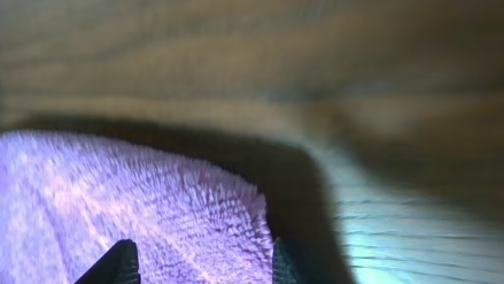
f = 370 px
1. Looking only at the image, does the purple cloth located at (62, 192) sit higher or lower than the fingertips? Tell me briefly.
The purple cloth located at (62, 192) is higher in the image.
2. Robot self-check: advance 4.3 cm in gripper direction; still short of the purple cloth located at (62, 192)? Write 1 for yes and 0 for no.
1
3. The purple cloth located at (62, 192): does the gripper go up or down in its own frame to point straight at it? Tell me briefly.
It's down.
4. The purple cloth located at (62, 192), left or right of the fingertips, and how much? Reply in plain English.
For the purple cloth located at (62, 192): 7.2 cm to the left.
